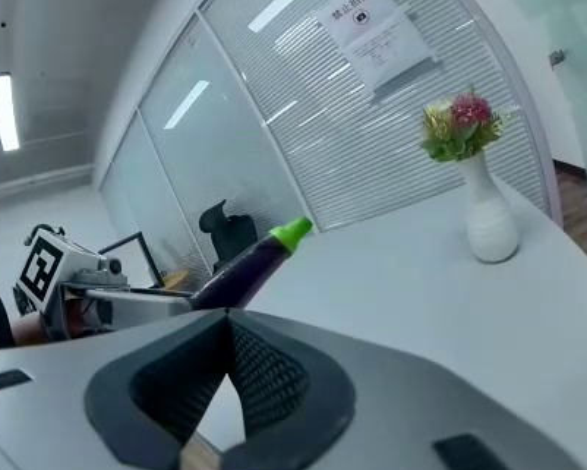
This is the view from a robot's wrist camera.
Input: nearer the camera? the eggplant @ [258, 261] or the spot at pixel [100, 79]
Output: Comparing the eggplant @ [258, 261] and the spot at pixel [100, 79], the smaller distance from the camera belongs to the eggplant @ [258, 261].
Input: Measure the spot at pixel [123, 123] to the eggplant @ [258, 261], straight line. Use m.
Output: The actual distance between the spot at pixel [123, 123] and the eggplant @ [258, 261] is close to 2.65 meters.
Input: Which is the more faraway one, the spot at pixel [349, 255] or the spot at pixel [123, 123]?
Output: Between the spot at pixel [349, 255] and the spot at pixel [123, 123], the object deeper in the scene is the spot at pixel [123, 123].
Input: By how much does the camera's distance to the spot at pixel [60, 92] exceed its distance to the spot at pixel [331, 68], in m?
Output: The spot at pixel [60, 92] is farther from the camera than the spot at pixel [331, 68] by 0.64 meters.
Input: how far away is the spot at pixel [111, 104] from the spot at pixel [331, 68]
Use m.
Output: Measured in 3D, the distance from the spot at pixel [331, 68] to the spot at pixel [111, 104] is 2.53 meters.
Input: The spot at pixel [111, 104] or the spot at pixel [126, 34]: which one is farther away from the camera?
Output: Of the pair the spot at pixel [111, 104] and the spot at pixel [126, 34], the one farther out is the spot at pixel [111, 104].
